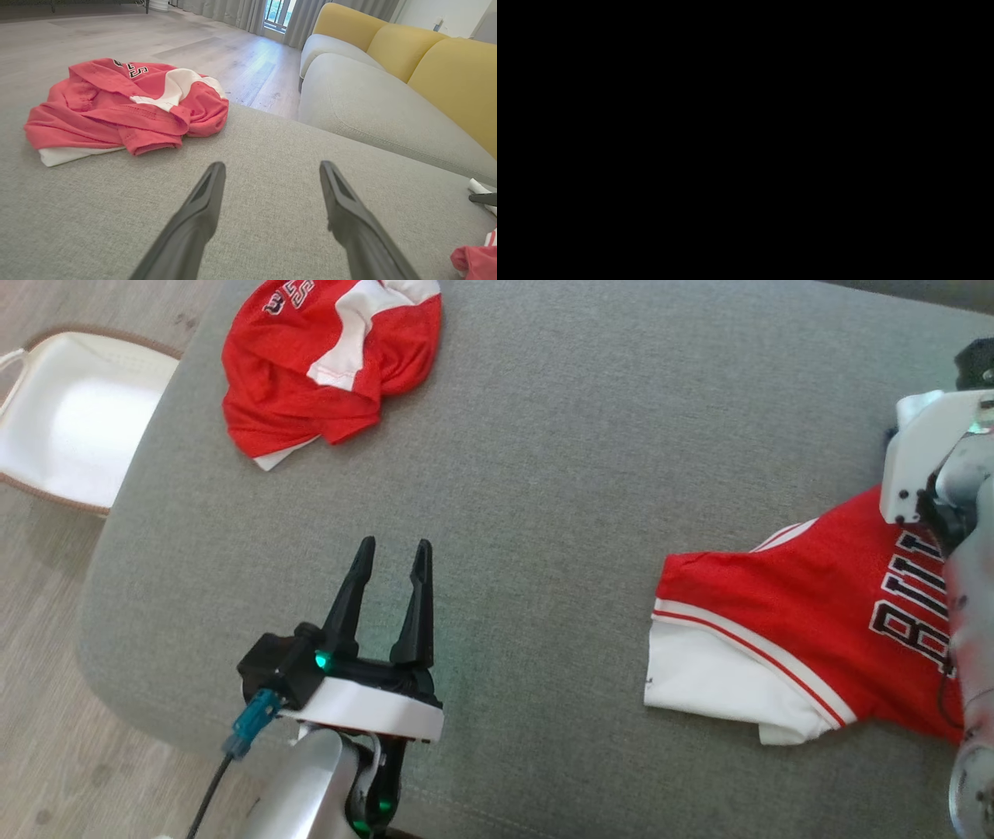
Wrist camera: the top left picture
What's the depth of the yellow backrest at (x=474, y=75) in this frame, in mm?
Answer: About 911 mm.
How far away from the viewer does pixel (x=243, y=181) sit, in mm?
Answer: About 239 mm.
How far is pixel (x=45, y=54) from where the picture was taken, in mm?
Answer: About 1256 mm.
